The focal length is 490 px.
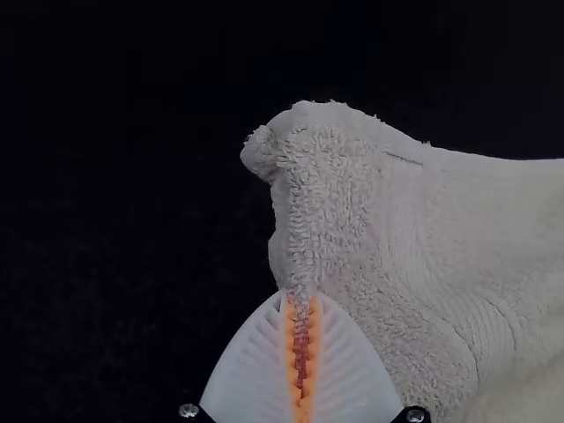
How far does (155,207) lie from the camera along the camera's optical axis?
0.21 meters

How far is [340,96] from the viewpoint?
0.874 feet

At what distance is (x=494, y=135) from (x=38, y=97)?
27.7 cm

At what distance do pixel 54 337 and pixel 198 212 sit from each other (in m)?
0.09

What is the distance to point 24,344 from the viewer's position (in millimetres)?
166

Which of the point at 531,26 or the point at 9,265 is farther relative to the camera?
the point at 531,26

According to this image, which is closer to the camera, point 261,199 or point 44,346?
point 44,346

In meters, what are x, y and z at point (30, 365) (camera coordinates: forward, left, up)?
(0.163, 0.116, -0.061)

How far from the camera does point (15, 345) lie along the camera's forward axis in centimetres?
16.5

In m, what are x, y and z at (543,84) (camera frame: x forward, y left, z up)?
(0.327, -0.186, 0.107)

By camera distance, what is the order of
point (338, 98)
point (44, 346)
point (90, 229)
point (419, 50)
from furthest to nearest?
point (419, 50), point (338, 98), point (90, 229), point (44, 346)

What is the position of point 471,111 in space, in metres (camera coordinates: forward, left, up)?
(0.286, -0.104, 0.069)

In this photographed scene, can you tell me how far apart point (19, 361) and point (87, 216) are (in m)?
0.08

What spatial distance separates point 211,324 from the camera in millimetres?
190

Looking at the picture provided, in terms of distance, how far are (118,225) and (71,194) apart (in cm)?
3.1

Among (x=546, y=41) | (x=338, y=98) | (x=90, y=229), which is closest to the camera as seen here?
(x=90, y=229)

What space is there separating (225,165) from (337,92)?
8.2 cm

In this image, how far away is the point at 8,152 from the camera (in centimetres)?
20.9

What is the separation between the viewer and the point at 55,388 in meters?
0.16

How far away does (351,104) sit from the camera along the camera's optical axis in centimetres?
26.5

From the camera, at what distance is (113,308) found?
7.25 inches

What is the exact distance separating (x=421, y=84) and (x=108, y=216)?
200 millimetres

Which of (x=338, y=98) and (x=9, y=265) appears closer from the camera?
(x=9, y=265)
